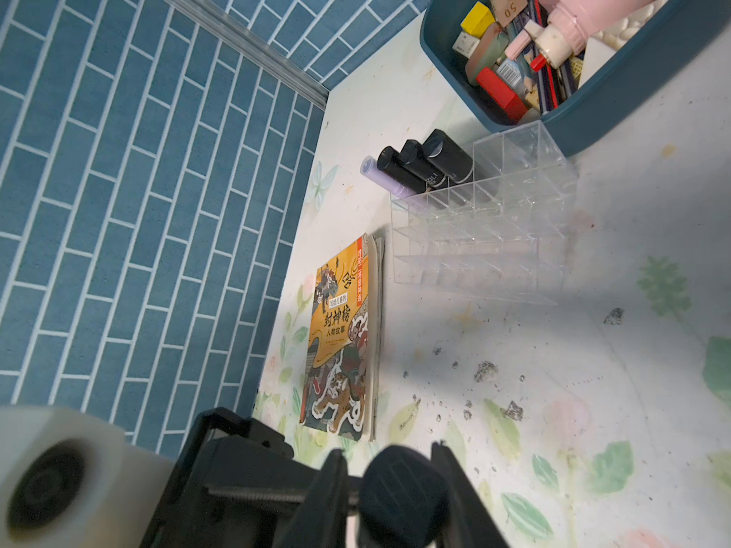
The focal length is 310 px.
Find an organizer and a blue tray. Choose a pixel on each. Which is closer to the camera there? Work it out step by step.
Organizer: pixel (482, 257), depth ≈ 28.9 cm
Blue tray: pixel (685, 23), depth ≈ 17.3 cm
Comparison: 17.3 < 28.9
Closer: blue tray
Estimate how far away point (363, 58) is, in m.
0.622
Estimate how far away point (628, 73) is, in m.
0.187
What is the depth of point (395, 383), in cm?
33.8
